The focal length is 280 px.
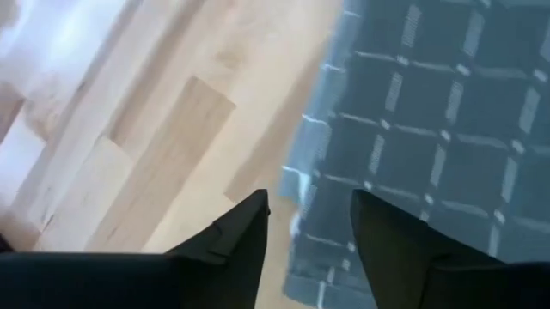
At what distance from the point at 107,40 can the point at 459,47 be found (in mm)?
258

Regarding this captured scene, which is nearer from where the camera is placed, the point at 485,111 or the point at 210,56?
the point at 485,111

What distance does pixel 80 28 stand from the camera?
0.240 m

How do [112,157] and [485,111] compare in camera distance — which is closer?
[485,111]

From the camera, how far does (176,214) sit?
0.208 metres

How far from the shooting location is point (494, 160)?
0.464 feet

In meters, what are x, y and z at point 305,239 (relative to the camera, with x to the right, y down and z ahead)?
(0.016, 0.047, 0.157)

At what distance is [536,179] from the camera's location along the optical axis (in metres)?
0.139

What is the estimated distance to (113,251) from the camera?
0.219m

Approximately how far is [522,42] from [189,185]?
0.709 ft

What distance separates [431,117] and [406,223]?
0.097 m

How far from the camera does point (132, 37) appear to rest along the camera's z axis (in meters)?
0.226

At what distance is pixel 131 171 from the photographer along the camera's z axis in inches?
8.64

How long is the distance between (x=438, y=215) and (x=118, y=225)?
0.741ft

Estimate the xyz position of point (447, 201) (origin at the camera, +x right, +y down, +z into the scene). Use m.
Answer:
(0.089, 0.023, 0.145)

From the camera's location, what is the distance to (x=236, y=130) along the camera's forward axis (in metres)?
0.201

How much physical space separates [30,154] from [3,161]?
3.3 centimetres

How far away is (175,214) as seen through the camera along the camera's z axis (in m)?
0.208

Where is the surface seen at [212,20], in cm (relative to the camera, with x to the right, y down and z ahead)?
(-4.9, -10.4, 21.0)

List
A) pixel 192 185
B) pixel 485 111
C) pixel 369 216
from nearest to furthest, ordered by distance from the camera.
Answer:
pixel 369 216 < pixel 485 111 < pixel 192 185

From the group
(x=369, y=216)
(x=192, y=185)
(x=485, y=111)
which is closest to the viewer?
(x=369, y=216)

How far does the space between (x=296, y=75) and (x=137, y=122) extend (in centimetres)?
13.2

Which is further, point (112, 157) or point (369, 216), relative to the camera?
point (112, 157)
